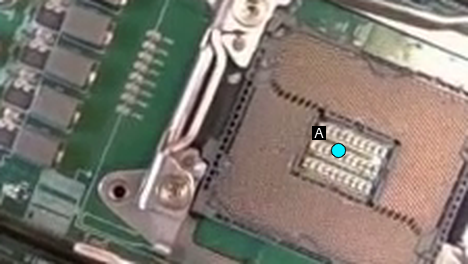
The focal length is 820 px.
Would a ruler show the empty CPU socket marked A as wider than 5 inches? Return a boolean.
False

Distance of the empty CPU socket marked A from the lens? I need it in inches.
Maybe 7.7 inches.

